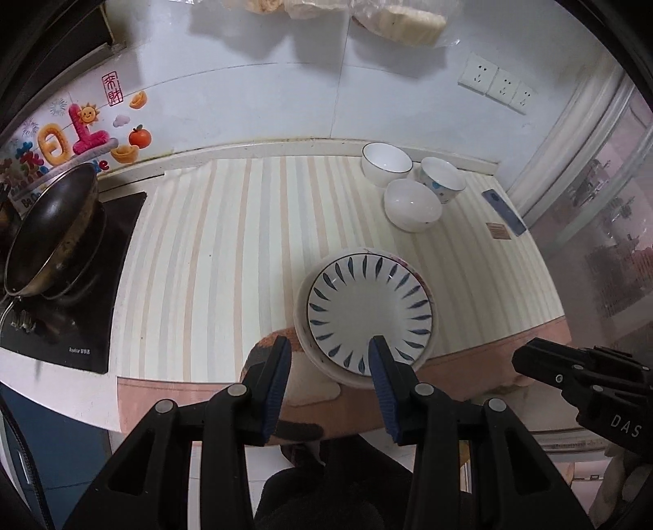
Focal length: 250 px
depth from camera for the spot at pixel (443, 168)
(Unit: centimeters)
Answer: That's 50.0 centimeters.
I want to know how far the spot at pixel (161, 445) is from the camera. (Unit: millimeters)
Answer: Around 46 millimeters.
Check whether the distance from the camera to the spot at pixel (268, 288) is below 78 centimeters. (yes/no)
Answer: yes
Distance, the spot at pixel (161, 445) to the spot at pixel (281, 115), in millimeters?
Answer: Approximately 547 millimeters.
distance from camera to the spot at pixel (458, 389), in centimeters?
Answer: It's 32.8 centimeters away.
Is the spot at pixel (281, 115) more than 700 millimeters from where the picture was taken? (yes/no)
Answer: no
